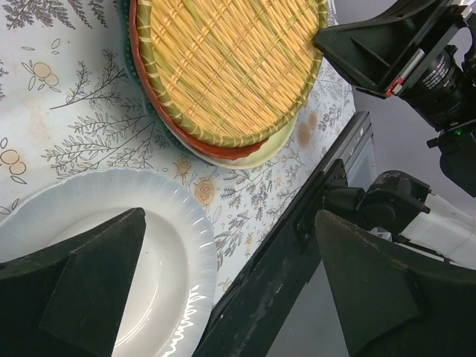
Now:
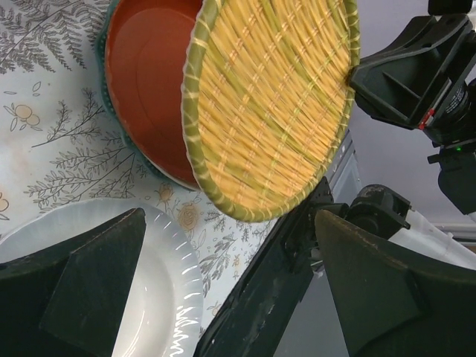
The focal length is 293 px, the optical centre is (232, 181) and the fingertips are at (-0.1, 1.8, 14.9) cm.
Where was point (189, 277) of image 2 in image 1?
[203, 252]
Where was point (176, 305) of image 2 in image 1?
[190, 280]
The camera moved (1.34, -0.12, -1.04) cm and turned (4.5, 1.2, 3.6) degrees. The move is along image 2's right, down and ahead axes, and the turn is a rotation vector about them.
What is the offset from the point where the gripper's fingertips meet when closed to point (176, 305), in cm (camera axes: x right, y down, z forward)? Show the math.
Same point in image 1: (190, 280)
Lens distortion: small
Without the rotation = (190, 280) rotated by (-4.5, -1.2, -3.6) degrees = (190, 309)
Disparity in x = 190 - 176 = 14 px
Pixels from centre = 190 - 232 = -42 px
Depth = (focal length × move right - pixels from centre × move ahead) / disparity = (293 × 1.34 - (-42) × (-1.04)) / 14 = (392.62 - 43.68) / 14 = 348.94 / 14 = 24.9 cm
Right of the camera = (x - centre x) × depth / focal length = (176 - 232) × 24.9 / 293 = -4.8 cm
Down from the camera = (y - centre y) × depth / focal length = (305 - 181) × 24.9 / 293 = 10.5 cm
From the fingertips = (right, down, depth) - fingertips = (-4.8, 10.5, 24.9) - (-0.1, 1.8, 14.9) = (-4.7, 8.7, 10.0) cm
If I closed now, would that point be between the fingertips? no
